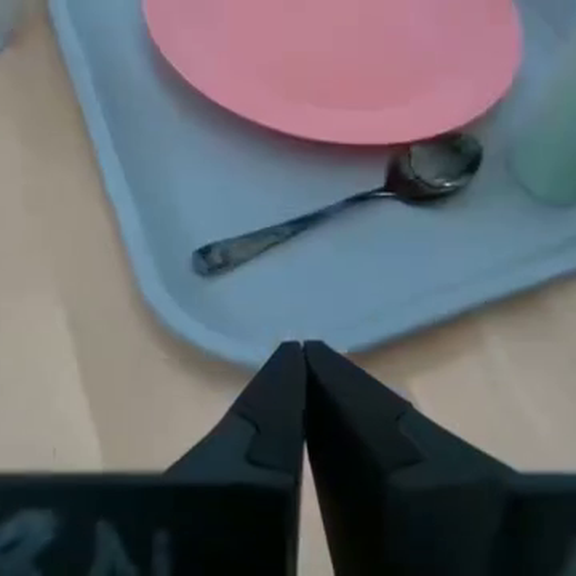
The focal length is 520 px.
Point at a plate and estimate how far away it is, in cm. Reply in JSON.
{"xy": [343, 71], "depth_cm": 34.4}
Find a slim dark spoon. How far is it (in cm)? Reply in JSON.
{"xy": [436, 167], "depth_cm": 29.9}
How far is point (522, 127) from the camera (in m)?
0.332
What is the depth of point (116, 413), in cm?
22.8
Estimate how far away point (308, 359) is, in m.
0.100
